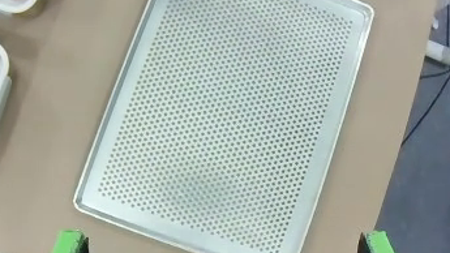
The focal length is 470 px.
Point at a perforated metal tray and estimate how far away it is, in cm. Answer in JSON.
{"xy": [210, 158], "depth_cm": 62.6}
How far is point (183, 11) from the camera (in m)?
0.646
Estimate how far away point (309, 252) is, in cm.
62.1
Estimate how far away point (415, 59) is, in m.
0.663
